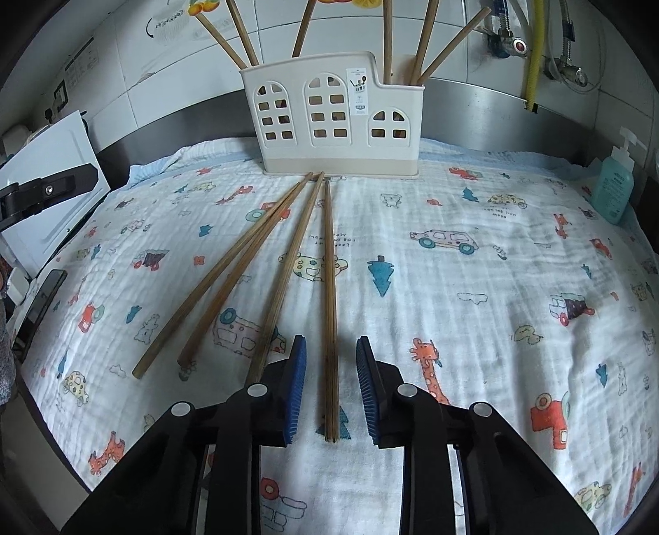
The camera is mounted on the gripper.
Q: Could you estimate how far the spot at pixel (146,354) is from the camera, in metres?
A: 0.139 m
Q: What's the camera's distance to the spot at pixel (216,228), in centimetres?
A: 22.8 cm
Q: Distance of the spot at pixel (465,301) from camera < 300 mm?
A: yes
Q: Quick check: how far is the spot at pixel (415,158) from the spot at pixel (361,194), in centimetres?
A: 8.1 cm
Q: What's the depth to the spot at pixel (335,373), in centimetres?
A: 12.3 cm
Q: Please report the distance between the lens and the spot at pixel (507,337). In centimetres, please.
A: 12.4 cm
